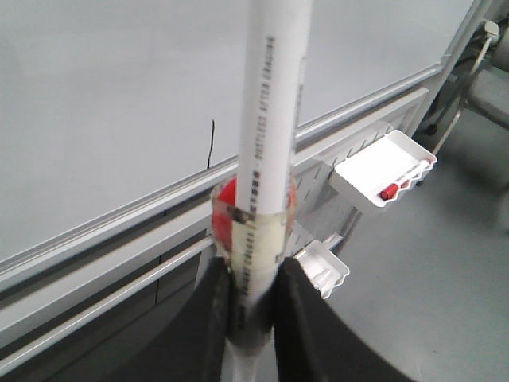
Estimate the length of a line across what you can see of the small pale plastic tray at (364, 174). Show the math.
Actual size: about 9.2 cm
Edges: (365, 149), (402, 194)
Size in pixels = sqrt((402 - 365)^2 + (194 - 149)^2) = 58 px
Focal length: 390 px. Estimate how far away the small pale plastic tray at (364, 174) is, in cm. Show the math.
Distance = focal length * actual size / size in pixels = 390 * 9.2 / 58 = 61.9 cm
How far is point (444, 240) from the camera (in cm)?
159.0
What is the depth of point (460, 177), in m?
1.95
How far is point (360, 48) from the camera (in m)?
0.38
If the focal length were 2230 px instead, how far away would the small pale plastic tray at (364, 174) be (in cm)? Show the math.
Distance = focal length * actual size / size in pixels = 2230 * 9.2 / 58 = 353.7 cm
